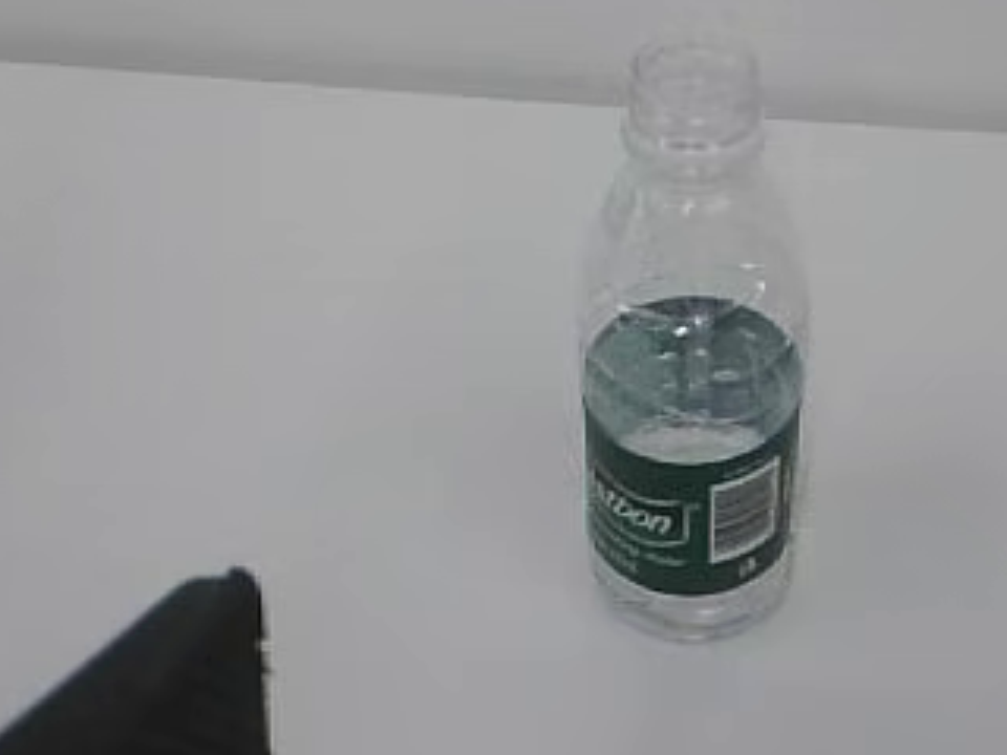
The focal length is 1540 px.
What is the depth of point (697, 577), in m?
0.411
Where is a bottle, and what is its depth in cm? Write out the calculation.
Location: (687, 350)
Opposite edges: (580, 341), (807, 341)
Size in pixels = 807 - 580 = 227 px
Actual size ~ 5.6 cm
Distance = focal length * actual size / size in pixels = 1540 * 5.6 / 227 = 38.0 cm
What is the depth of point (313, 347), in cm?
53.0
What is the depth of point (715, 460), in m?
0.382
